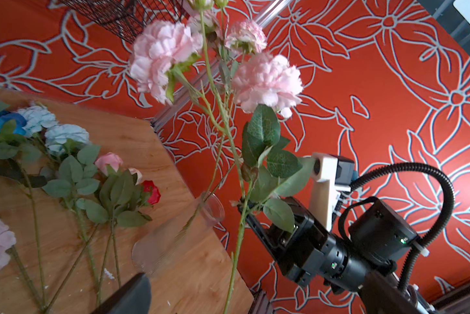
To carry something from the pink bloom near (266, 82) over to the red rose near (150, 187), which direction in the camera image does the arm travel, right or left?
left

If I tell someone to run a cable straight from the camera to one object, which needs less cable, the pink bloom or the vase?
the pink bloom

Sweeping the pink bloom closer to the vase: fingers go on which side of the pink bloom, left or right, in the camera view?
right

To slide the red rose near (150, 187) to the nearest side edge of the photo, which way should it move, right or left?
left

